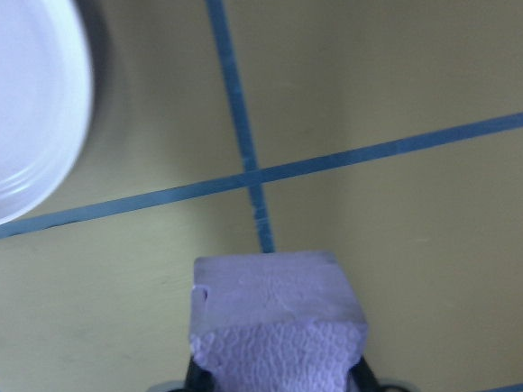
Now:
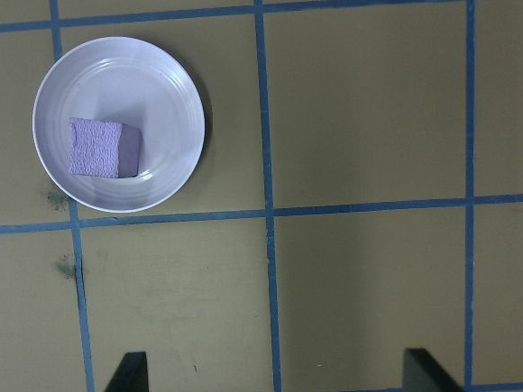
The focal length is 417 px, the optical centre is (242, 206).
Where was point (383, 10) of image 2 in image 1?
out of view
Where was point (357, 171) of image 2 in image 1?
[407, 76]
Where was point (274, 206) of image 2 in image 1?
[259, 165]
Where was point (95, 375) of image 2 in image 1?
out of view
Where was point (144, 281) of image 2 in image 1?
[64, 318]
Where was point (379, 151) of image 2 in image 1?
[448, 29]
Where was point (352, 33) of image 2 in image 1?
out of view
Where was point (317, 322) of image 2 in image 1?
hidden
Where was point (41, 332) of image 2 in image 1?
out of view
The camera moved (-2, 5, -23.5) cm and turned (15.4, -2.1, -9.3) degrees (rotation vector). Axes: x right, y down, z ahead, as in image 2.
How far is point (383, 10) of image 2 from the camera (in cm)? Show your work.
In image 1: out of view, so can't triangulate
Estimated depth ≈ 48.0 cm
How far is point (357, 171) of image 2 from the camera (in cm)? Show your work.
In image 1: (407, 76)
Lens distortion: small
Without the rotation = (407, 76) rotated by (-15.4, 2.1, 9.3) degrees = (428, 219)
Parallax in x = 428 - 357 = 71 px
Pixels from centre = 428 - 242 = 186 px
Depth = (focal length × move right - pixels from centre × move ahead) / parallax = (417 × (-2) - 186 × (-23.5)) / 71 = (-834 - (-4371)) / 71 = 3537 / 71 = 49.8 cm
